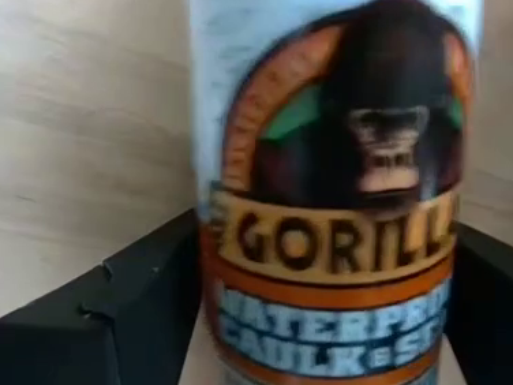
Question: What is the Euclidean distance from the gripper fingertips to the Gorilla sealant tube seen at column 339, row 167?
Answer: 1.9 inches.

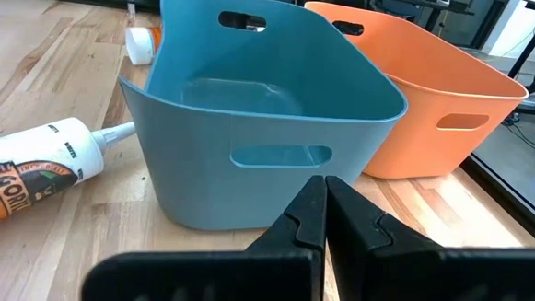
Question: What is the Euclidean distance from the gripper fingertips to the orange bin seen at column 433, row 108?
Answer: 7.4 inches.

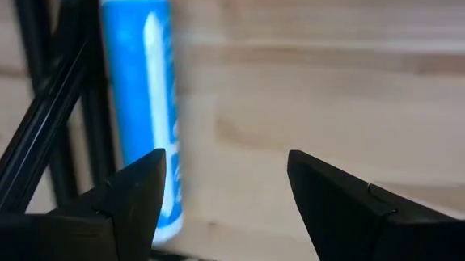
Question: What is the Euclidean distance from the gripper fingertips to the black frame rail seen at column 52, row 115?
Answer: 6.0 inches.

